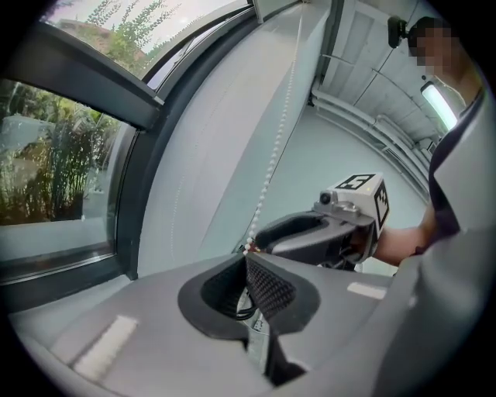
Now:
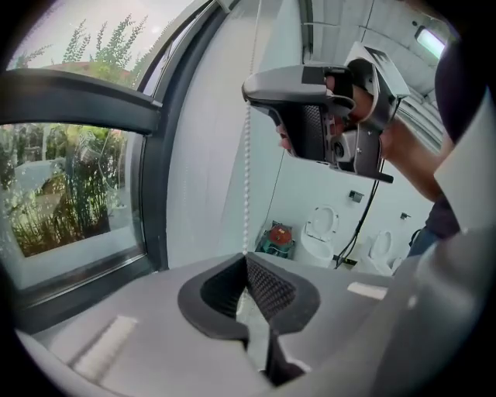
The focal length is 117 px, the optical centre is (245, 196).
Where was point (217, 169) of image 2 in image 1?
[206, 187]
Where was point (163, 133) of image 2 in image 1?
[158, 133]
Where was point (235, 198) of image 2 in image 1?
[219, 220]
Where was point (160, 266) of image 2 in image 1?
[129, 270]
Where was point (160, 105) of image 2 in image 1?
[162, 102]
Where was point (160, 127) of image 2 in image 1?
[156, 126]
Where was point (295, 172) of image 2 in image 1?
[280, 192]
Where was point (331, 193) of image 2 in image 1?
hidden
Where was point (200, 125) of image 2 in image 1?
[198, 136]
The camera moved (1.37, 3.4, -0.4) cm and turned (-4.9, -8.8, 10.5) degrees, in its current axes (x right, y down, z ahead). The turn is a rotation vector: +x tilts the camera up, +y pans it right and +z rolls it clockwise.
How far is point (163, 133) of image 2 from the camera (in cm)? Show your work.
Match in image 1: (158, 133)
Lens distortion: too large to triangulate
Estimated depth ≈ 27.5 cm
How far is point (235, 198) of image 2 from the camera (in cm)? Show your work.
Match in image 1: (219, 220)
Lens distortion: small
Without the rotation = (219, 220) rotated by (4.9, 8.8, -10.5) degrees = (241, 212)
Disparity in y = 212 − 198 = 14 px
Pixels from centre = 212 − 196 = 16 px
Depth = (focal length × move down − pixels from centre × move ahead) / disparity = (117 × 3.4 − 16 × (-0.4)) / 14 = (397.8 − (-6.4)) / 14 = 404.2 / 14 = 28.9 cm
